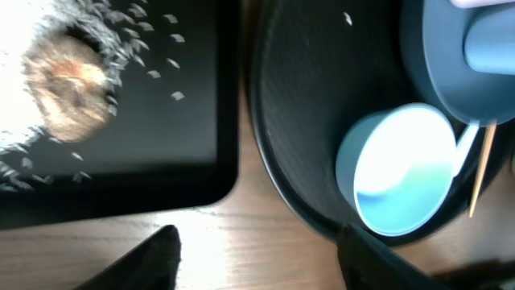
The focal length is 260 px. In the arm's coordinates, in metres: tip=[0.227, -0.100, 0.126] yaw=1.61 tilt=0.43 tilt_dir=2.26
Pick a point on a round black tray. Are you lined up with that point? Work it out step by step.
Round black tray: at (327, 77)
Where the gripper would land: (203, 155)
Error right in the picture ~ 0.116 m
Error up in the picture ~ 0.067 m
Picture right, in the arm's axes = (cos(yaw), sin(yaw)) = (cos(1.61), sin(1.61)) = (-0.039, 0.999)
Picture up, in the arm's axes = (-sin(yaw), cos(yaw)) = (-0.999, -0.039)
Move = error right * picture right + error up * picture up = 0.116 * (-0.039, 0.999) + 0.067 * (-0.999, -0.039) = (-0.071, 0.113) m
New position = tip + move = (0.227, -0.100) + (-0.071, 0.113) = (0.156, 0.013) m
Distance to move = sqrt((-0.071)**2 + 0.113**2) = 0.133 m
Lined up (within 0.02 m)? 0.133 >= 0.02, so no
